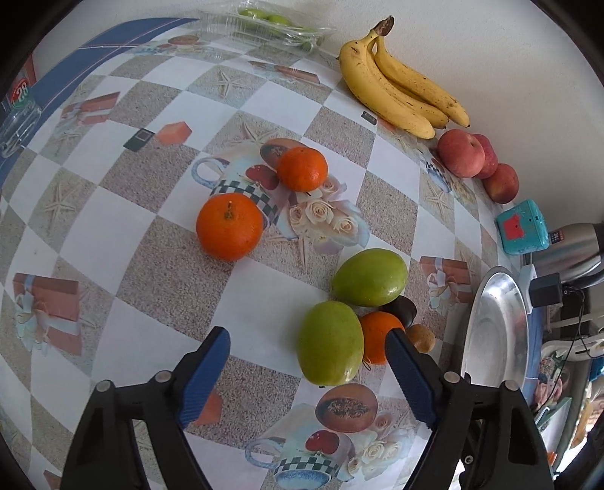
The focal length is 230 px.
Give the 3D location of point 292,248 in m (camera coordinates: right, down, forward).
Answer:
(-0.009, -0.012, 0.161)

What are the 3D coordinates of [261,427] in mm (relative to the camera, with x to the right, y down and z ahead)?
(-29, 105, 121)

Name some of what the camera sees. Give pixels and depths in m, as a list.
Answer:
- glossy checked tablecloth (158,274): 0.125 m
- green fruit (330,343): 0.117 m

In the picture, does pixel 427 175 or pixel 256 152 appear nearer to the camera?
pixel 256 152

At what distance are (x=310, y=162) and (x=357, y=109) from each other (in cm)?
15.3

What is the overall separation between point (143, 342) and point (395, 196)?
238mm

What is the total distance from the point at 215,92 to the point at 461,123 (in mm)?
345

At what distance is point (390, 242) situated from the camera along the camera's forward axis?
0.634ft

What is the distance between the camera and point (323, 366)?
116 mm

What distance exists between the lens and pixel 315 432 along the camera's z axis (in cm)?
13.2

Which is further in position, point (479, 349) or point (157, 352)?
point (479, 349)

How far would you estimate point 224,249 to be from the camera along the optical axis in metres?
0.121

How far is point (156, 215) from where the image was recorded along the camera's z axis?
132 millimetres

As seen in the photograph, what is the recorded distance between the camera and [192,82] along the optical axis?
16.0 centimetres

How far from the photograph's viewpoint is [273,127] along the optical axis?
180 mm

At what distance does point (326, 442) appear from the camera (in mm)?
132

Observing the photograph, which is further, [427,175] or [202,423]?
[427,175]

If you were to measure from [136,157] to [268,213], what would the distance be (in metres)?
0.122
